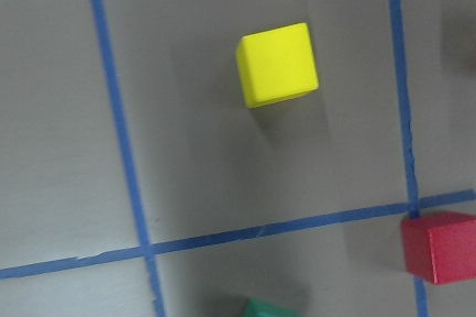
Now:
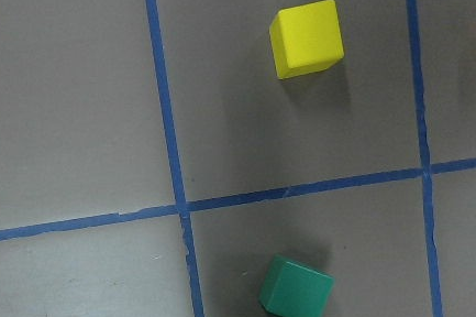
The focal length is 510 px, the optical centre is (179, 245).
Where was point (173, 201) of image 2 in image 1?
[136, 244]
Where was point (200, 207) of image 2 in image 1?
[167, 249]
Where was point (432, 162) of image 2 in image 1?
[421, 195]
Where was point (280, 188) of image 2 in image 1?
[254, 227]
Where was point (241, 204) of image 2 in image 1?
[211, 244]
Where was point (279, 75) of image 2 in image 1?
[248, 104]
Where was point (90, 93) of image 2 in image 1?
[42, 127]
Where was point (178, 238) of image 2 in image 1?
[144, 282]
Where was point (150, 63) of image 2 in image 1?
[106, 93]
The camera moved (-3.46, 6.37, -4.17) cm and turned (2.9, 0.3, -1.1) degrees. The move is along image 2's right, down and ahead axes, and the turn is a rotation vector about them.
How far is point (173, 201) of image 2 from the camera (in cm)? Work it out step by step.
In image 1: (136, 244)
Lens distortion: small
Without the rotation = (136, 244) rotated by (-2.9, -0.3, 1.1) degrees = (133, 269)
Shift in y = 269 - 201 = 68 px
Pixels from centre = 269 - 245 = 24 px
Depth = (focal length × move down - pixels from centre × move ahead) / shift = (510 × 6.37 - 24 × (-4.17)) / 68 = (3248.7 - (-100.08)) / 68 = 3348.78 / 68 = 49.2 cm
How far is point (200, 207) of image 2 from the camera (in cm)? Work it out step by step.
In image 1: (167, 249)
Lens distortion: small
Without the rotation = (167, 249) rotated by (-2.9, -0.3, 1.1) degrees = (164, 275)
Shift in y = 275 - 207 = 68 px
Pixels from centre = 275 - 245 = 30 px
Depth = (focal length × move down - pixels from centre × move ahead) / shift = (510 × 6.37 - 30 × (-4.17)) / 68 = (3248.7 - (-125.1)) / 68 = 3373.8 / 68 = 49.6 cm
